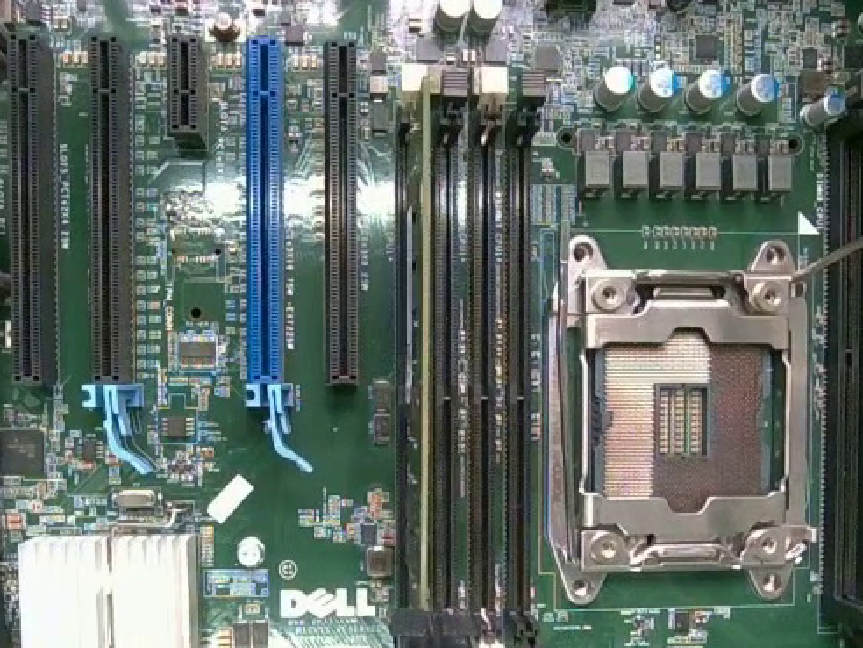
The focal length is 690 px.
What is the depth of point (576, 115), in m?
0.19
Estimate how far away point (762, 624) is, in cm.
19.9
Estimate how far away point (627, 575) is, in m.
0.20
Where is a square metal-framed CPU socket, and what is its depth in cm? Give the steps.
Position in the image: (676, 367)
Edge pixels: (676, 271), (682, 569)
Size in pixels = √((682 - 676)² + (569 - 271)²) = 298 px
Physical size ≈ 8.3 cm
Depth = focal length × physical size / size in pixels = 690 × 8.3 / 298 = 19.2 cm
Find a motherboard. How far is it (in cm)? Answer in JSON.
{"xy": [385, 301], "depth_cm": 19.0}
